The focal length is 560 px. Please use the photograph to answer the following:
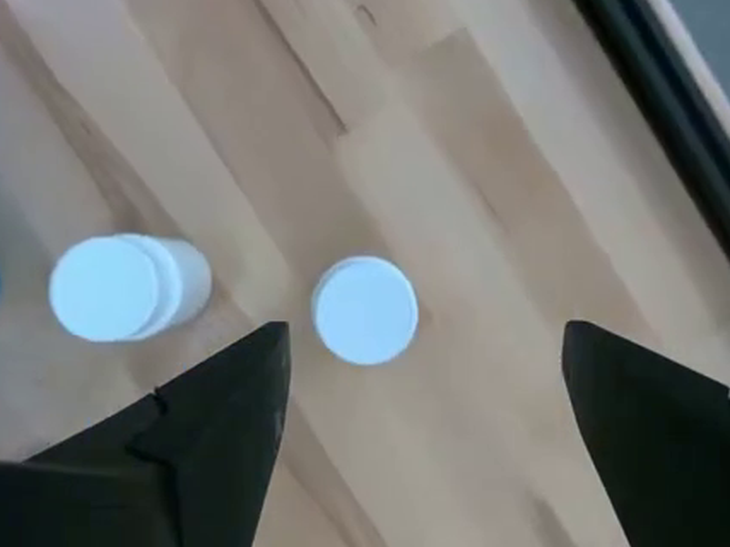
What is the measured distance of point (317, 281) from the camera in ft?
0.87

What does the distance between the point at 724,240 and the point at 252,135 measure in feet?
0.78

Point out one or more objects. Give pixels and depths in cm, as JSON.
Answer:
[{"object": "upright pill bottle", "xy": [365, 310], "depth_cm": 19.1}]

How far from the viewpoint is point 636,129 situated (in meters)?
0.27

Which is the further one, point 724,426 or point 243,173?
point 243,173

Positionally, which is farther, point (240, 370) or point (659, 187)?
point (659, 187)

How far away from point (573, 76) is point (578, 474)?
0.20 meters

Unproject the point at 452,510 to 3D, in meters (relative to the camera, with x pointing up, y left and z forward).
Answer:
(-0.114, -0.042, 0.269)

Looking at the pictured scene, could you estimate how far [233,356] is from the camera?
0.09 metres

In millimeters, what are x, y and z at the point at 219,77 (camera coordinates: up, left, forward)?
(91, 68, 259)

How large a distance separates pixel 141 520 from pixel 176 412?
18 millimetres

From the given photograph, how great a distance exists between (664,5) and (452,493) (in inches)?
10.00

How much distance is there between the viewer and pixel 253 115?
260 millimetres

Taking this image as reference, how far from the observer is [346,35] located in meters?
0.26

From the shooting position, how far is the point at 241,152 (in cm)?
26.1

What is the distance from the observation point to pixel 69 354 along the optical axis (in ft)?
0.85

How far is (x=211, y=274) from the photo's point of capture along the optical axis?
10.21 inches
